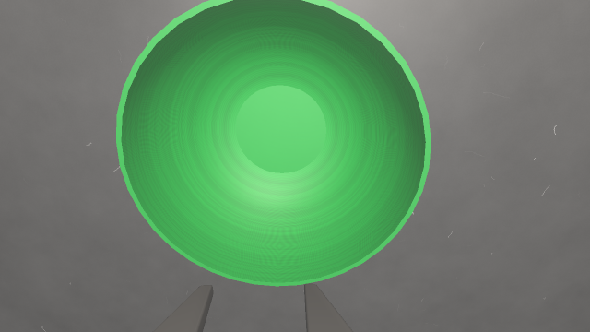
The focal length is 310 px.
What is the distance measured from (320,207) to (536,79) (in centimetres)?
18.7

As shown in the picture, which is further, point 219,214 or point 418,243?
point 418,243

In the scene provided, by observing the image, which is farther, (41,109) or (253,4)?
(41,109)

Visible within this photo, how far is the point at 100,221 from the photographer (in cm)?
28.6

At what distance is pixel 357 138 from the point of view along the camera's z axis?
23.2cm

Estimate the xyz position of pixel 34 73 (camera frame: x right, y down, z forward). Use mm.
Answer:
(-199, -71, 235)

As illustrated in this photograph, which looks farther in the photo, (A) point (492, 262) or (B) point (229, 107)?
(A) point (492, 262)

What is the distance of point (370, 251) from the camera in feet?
0.658

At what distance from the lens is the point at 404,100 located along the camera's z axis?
178mm

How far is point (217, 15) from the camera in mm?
162

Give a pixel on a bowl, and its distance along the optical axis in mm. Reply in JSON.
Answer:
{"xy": [273, 139], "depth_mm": 246}

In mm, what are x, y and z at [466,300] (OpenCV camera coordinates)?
(174, 136, 311)

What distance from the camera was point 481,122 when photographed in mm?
241

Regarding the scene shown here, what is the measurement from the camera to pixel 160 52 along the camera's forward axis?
0.538ft

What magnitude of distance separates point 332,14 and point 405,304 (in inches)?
11.35

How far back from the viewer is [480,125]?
0.242 metres

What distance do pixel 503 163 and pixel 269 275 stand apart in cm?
21.0

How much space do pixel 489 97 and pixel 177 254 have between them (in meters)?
0.303
